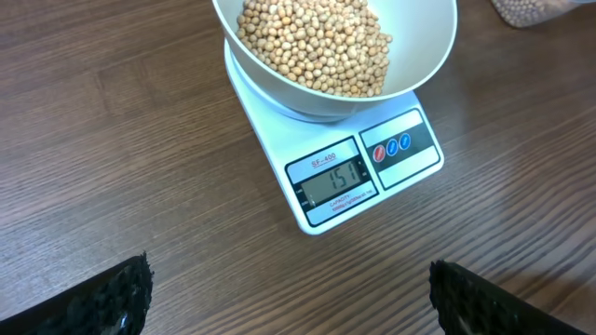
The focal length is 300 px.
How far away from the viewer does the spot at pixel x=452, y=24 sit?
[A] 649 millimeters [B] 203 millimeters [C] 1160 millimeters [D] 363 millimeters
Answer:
B
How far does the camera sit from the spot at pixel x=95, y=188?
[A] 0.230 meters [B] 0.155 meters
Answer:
A
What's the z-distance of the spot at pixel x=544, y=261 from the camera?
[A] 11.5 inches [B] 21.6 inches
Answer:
A
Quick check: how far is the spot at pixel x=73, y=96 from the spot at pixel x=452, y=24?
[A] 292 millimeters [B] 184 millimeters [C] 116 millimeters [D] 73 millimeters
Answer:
A
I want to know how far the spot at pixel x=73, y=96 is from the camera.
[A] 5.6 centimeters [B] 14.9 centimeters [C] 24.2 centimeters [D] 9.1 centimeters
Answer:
C
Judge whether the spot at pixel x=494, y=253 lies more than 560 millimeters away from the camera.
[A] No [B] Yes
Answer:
A
